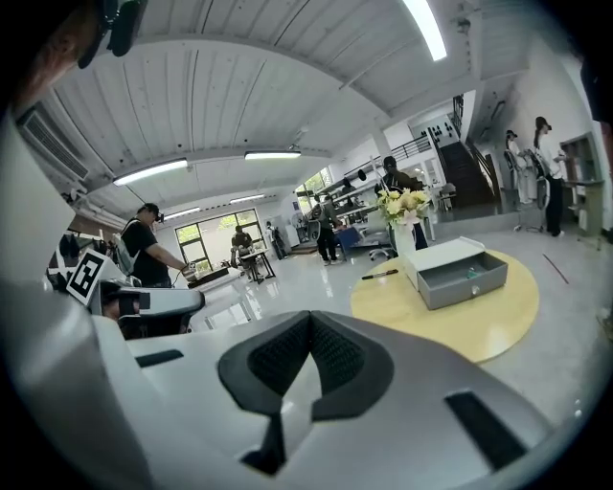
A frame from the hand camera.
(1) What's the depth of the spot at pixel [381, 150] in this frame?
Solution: 2.71 m
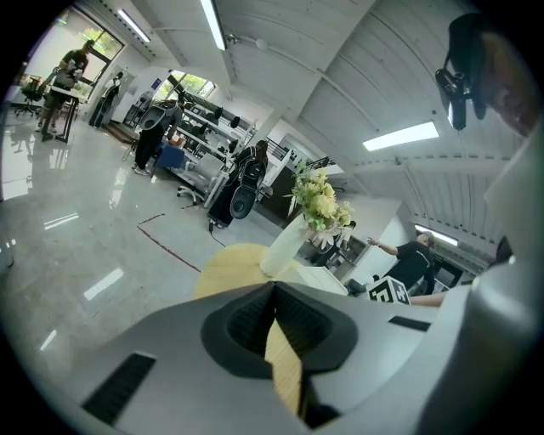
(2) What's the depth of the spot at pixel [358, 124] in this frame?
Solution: 1.73 m
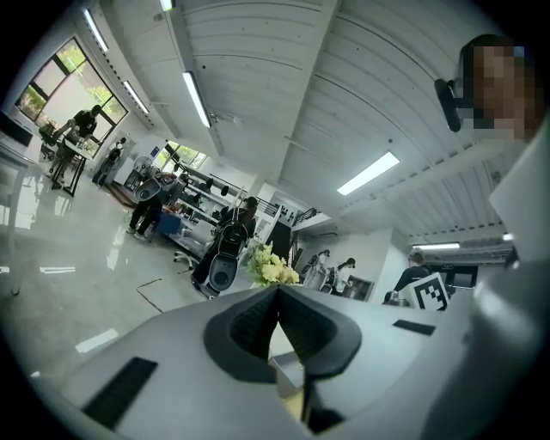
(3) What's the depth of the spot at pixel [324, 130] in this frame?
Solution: 1.63 m
